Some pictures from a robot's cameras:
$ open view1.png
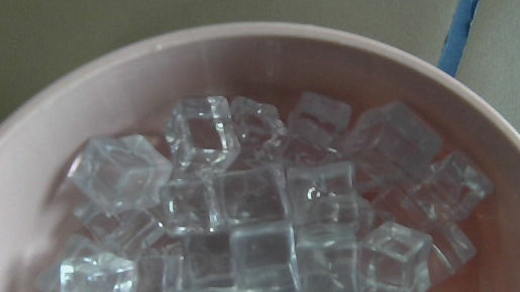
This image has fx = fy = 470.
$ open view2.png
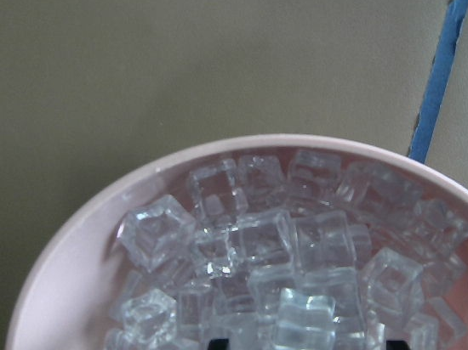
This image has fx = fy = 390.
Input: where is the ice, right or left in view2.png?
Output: Left.
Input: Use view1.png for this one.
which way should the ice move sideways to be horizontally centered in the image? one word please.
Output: Right.
